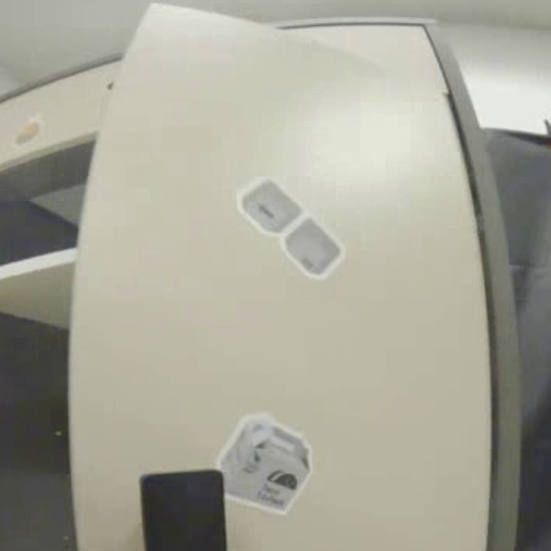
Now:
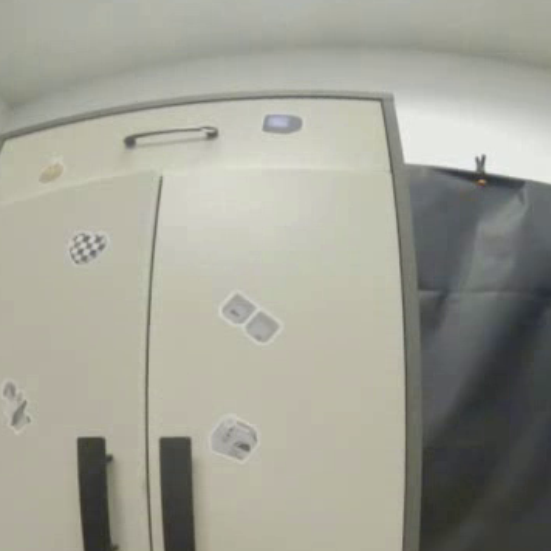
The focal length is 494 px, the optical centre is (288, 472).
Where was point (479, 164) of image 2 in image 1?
[549, 127]
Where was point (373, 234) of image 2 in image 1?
[438, 162]
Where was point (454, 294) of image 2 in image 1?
[537, 269]
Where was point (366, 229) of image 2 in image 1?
[427, 157]
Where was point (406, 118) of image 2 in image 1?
[463, 79]
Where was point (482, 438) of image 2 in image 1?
out of view
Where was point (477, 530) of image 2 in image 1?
out of view
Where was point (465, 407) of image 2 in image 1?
out of view
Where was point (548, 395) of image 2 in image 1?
out of view
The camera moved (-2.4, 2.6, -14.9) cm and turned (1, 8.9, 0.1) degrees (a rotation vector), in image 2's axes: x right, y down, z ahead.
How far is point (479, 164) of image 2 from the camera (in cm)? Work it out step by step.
Match in image 1: (549, 127)
Lens distortion: too large to triangulate
Depth by eye ~ 98.8 cm
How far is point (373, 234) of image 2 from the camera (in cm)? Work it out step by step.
Match in image 1: (438, 162)
Lens distortion: too large to triangulate
Depth by eye ~ 44.8 cm
